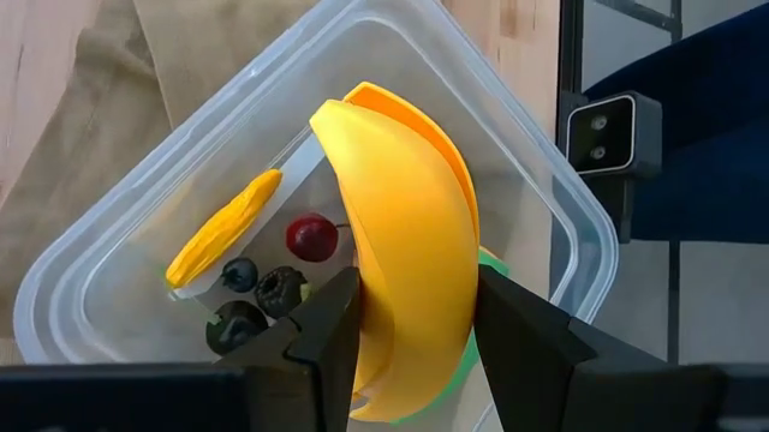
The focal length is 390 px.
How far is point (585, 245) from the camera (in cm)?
19.0
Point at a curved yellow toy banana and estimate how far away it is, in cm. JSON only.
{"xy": [391, 151], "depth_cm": 8.9}
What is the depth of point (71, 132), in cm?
16.1
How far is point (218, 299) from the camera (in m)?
0.18
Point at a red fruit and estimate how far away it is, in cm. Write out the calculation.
Location: (310, 233)
Endpoints: (292, 223), (332, 252)
Size in pixels = √((332 − 292)² + (252 − 223)²) = 49 px
True size ≈ 2.3 cm
Distance from the camera = focal length × true size / size in pixels = 390 × 2.3 / 49 = 18.3 cm
